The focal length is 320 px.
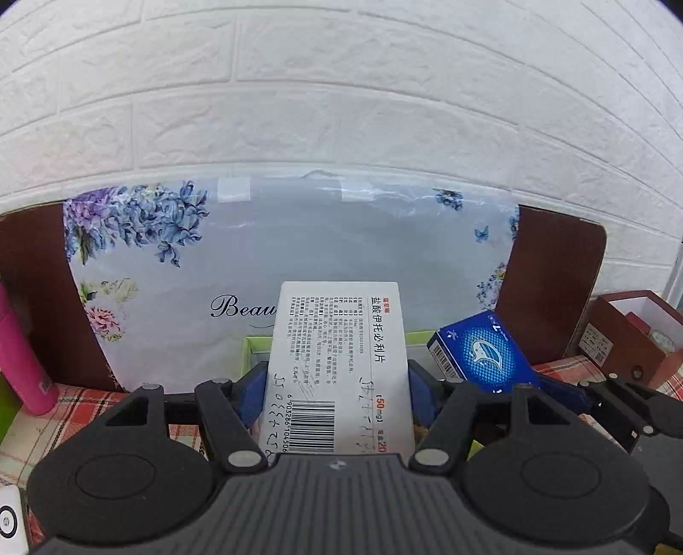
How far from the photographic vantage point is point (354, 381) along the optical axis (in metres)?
0.13

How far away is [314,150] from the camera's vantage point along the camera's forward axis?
269 mm

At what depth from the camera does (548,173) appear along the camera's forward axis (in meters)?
0.31

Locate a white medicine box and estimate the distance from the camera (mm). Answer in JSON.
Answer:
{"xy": [341, 354], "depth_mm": 142}

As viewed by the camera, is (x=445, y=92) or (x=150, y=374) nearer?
(x=445, y=92)

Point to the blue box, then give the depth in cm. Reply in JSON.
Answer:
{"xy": [483, 354], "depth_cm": 18.2}

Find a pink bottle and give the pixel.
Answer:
[21,359]

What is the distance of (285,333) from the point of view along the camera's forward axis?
0.497ft

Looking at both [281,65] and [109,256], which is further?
[109,256]

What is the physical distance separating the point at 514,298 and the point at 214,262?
13.94 inches

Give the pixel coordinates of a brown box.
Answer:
(631, 341)

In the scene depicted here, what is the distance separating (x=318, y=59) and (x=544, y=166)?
285 millimetres

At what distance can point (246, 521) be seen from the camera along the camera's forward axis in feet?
0.14

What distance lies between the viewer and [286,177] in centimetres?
26.6

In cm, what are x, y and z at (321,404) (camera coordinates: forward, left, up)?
(12.9, 0.7, -4.9)

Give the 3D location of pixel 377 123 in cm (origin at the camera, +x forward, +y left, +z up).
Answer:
(26.4, -3.8, 15.3)

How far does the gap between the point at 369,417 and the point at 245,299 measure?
0.686 feet

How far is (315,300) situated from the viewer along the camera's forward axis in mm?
162

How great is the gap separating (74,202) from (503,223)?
17.79 inches

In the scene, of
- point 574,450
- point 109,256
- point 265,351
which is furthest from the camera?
point 265,351

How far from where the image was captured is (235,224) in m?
0.27
